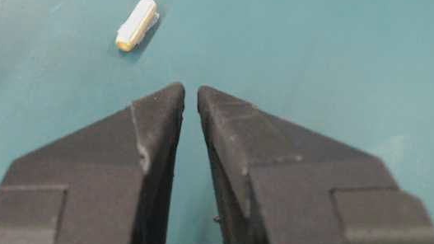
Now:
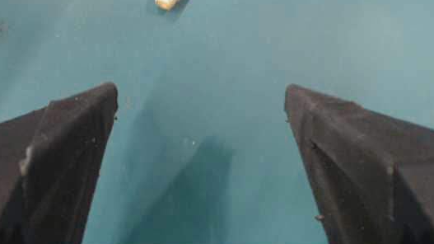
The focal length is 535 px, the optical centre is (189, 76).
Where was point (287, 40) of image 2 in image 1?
[244, 77]
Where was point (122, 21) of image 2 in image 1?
[85, 63]
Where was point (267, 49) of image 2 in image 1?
[225, 85]
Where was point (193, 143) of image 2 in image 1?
hidden
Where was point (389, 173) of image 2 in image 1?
on the gripper
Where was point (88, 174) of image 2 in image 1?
on the gripper
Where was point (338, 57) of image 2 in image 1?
[294, 90]
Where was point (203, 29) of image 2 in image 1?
[163, 68]
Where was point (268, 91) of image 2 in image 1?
hidden
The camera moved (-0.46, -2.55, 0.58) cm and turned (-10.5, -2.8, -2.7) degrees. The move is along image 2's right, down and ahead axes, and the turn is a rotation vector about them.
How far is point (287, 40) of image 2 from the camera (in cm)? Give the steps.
In image 1: (244, 77)
Lens distortion: small
Without the rotation = (244, 77) rotated by (10.5, 2.8, 2.7) degrees = (274, -19)
Shift in y = -19 - 40 = -59 px
Pixels from centre = -19 - 76 = -95 px
Depth = (focal length · move down - pixels from centre · move ahead) / shift = (535 · (-2.55) - (-95) · 0.58) / (-59) = (-1364.25 - (-55.1)) / (-59) = -1309.15 / (-59) = 22.2 cm
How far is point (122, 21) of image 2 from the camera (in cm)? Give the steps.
In image 1: (85, 63)
Lens distortion: small
Without the rotation = (85, 63) rotated by (10.5, 2.8, 2.7) degrees = (113, -41)
Shift in y = -41 - 21 = -62 px
Pixels from centre = -41 - 76 = -117 px
Depth = (focal length · move down - pixels from centre · move ahead) / shift = (535 · (-2.55) - (-117) · 0.58) / (-62) = (-1364.25 - (-67.86)) / (-62) = -1296.39 / (-62) = 20.9 cm
